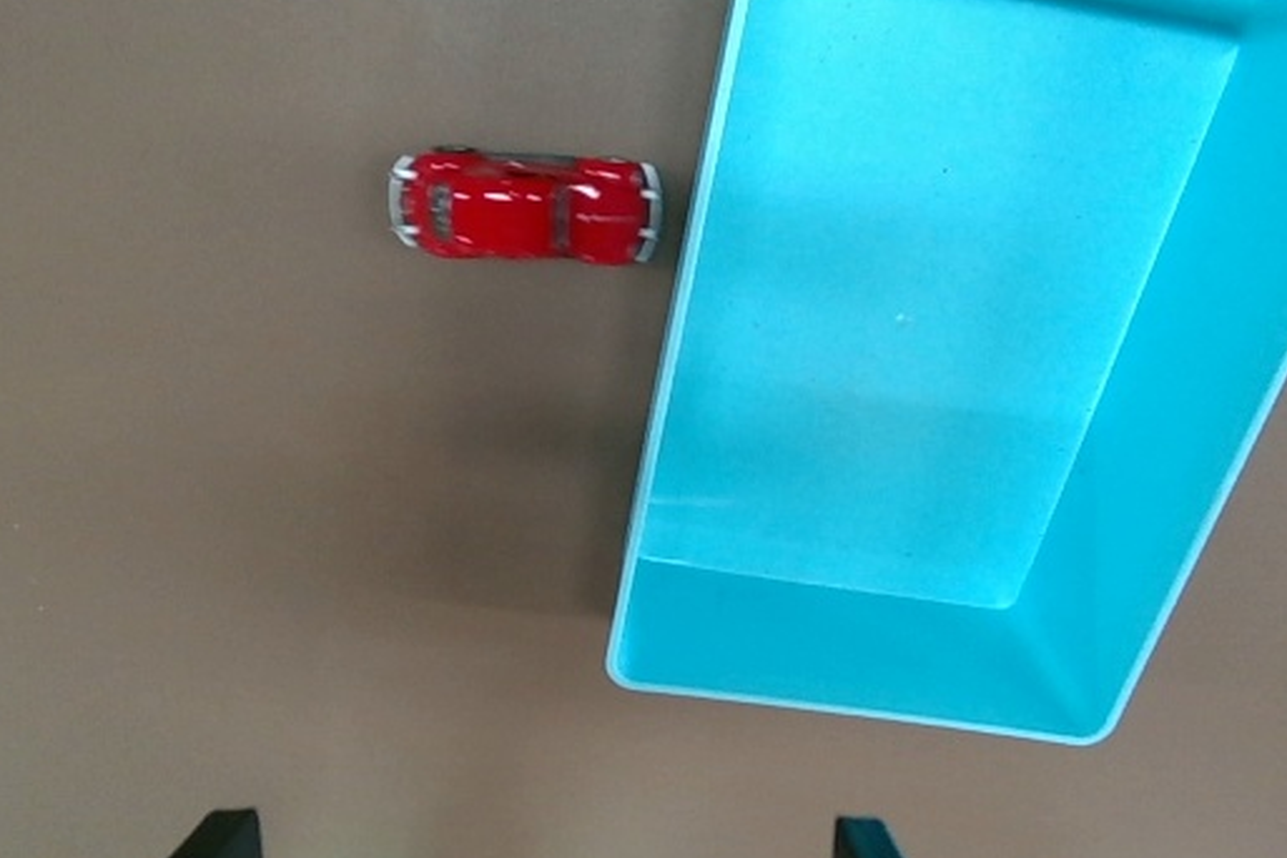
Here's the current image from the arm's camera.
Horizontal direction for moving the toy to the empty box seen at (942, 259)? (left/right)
Right

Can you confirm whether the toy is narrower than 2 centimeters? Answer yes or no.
No

